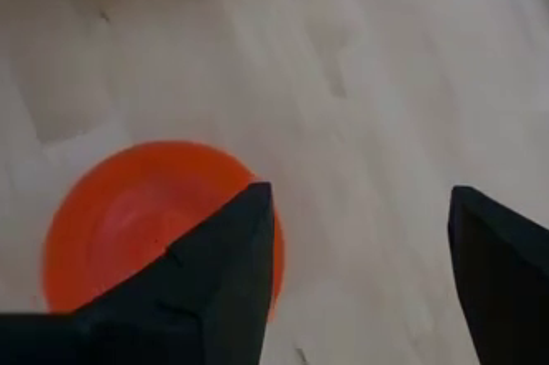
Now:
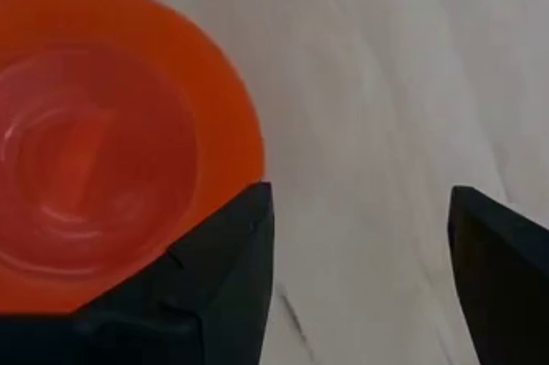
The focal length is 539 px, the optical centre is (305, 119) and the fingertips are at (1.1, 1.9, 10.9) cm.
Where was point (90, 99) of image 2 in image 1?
[172, 208]
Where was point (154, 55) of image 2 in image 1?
[214, 182]
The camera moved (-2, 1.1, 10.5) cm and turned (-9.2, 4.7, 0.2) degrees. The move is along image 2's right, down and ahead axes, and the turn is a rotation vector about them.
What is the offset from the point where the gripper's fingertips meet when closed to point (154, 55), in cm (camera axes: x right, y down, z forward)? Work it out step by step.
Match in image 1: (214, 182)
Lens distortion: small
Without the rotation = (214, 182) rotated by (9.2, -4.7, -0.2) degrees = (168, 96)
Shift in y = 96 - 55 = 41 px
Pixels from centre = 96 - 119 = -23 px
Depth = (focal length * move down - pixels from centre * move ahead) / shift = (539 * 1.1 - (-23) * 10.5) / 41 = (592.9 - (-241.5)) / 41 = 834.4 / 41 = 20.4 cm
Right of the camera = (x - centre x) * depth / focal length = (154 - 305) * 20.4 / 539 = -5.7 cm
Down from the camera = (y - centre y) * depth / focal length = (55 - 119) * 20.4 / 539 = -2.4 cm
From the fingertips = (right, down, depth) - fingertips = (-5.7, -2.4, 20.4) - (1.1, 1.9, 10.9) = (-6.8, -4.3, 9.5) cm
Between the fingers? no
